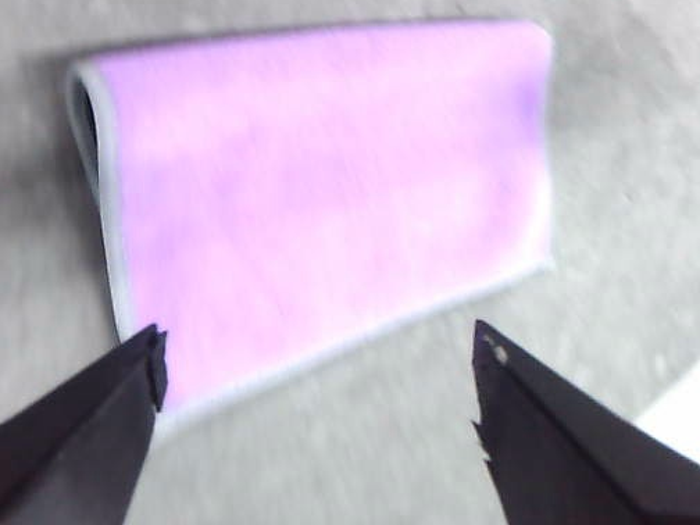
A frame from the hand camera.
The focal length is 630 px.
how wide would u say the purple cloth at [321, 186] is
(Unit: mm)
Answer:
130 millimetres
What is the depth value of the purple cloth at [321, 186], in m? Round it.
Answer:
0.25 metres
